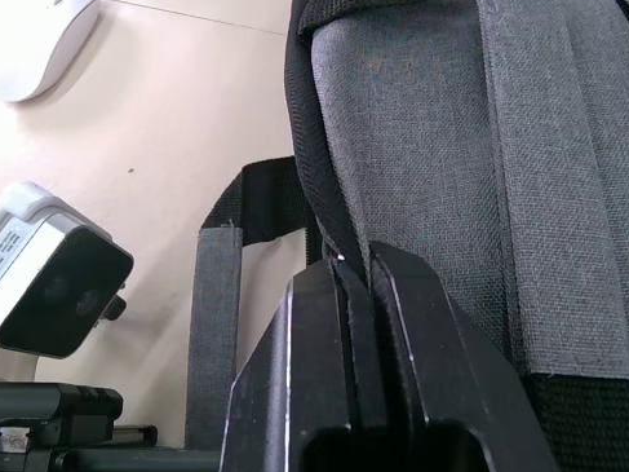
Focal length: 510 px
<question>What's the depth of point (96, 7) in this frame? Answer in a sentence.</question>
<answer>I'd say 34.2 cm.</answer>
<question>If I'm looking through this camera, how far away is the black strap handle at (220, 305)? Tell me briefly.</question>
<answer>About 16.7 cm.</answer>
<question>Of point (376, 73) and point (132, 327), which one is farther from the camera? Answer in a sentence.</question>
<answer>Point (132, 327) lies farther out.</answer>
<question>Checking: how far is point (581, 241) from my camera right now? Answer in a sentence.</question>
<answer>The camera is 9.1 cm from point (581, 241).</answer>
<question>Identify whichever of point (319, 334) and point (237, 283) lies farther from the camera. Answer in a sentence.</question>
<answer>Point (237, 283) is the farther one.</answer>
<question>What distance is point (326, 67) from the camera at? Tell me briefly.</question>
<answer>Maybe 12.2 cm.</answer>
